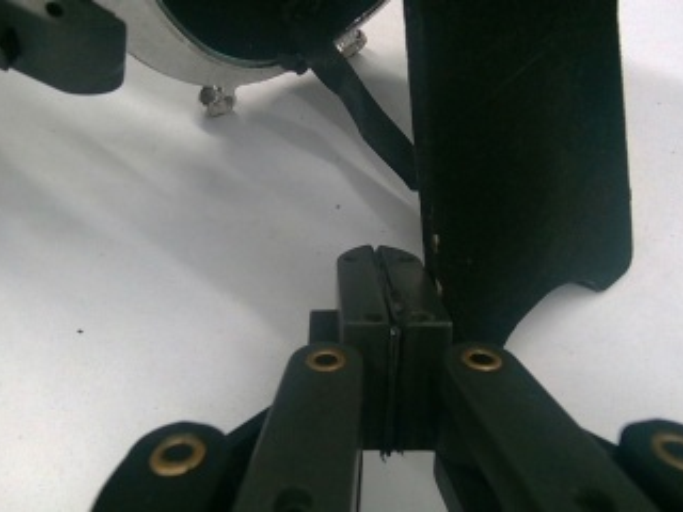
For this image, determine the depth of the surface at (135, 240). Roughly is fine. I'd estimate 13 cm.
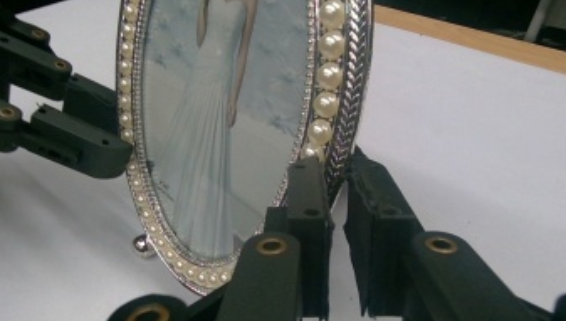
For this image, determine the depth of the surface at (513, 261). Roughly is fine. I'd estimate 18 cm.
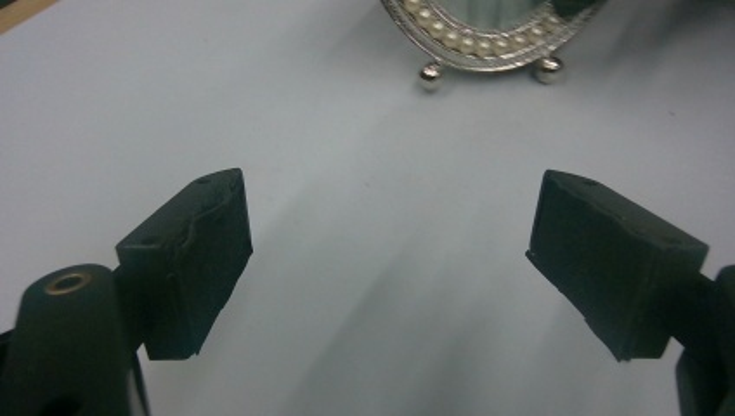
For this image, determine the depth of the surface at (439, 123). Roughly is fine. I'd estimate 18 cm.
